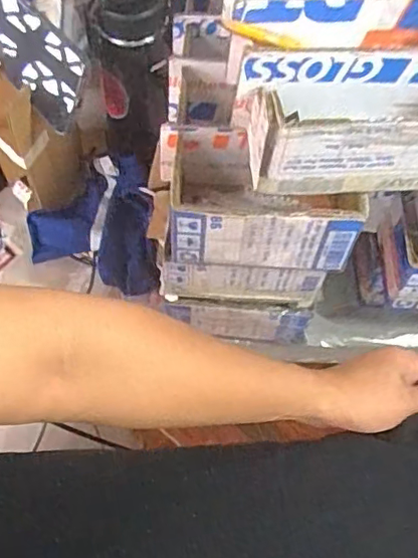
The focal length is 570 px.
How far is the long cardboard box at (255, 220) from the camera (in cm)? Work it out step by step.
Opposite edges: (169, 201), (368, 201)
Physical span ≈ 17.6 cm
Span in pixels = 368 - 169 = 199 px
Distance from the camera = focal length * physical span / span in pixels = 570 * 17.6 / 199 = 50.4 cm
